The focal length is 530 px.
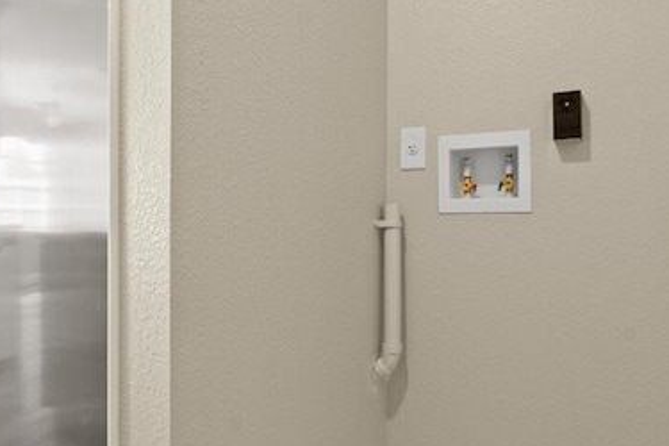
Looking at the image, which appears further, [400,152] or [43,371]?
[400,152]

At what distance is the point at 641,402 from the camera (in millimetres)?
1440

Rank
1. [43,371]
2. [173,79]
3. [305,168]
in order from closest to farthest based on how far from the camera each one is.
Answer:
[173,79] → [43,371] → [305,168]

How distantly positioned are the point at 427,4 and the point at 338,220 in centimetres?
79

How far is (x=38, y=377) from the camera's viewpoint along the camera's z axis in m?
1.12

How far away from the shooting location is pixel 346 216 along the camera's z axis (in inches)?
60.4

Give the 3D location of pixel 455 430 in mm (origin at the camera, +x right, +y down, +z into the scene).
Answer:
(386, 657, 1674)

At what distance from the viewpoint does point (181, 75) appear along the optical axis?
96 cm

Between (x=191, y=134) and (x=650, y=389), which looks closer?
(x=191, y=134)

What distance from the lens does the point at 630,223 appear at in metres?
1.45

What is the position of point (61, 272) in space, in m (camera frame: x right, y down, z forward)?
(-0.54, 0.10, 1.08)

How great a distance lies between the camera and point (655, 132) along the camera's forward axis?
4.65 ft

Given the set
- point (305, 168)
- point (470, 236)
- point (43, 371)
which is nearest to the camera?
point (43, 371)

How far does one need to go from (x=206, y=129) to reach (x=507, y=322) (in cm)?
107

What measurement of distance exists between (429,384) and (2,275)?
1.23m

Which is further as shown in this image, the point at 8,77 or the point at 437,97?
the point at 437,97

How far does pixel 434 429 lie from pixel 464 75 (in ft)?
3.71

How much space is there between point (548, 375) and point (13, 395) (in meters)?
1.37

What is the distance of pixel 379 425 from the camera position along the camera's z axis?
174 cm

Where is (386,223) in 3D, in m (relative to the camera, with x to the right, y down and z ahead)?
(0.17, 0.00, 1.68)

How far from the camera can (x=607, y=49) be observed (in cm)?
147

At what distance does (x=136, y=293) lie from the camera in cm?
98

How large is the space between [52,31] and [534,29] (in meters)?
1.26
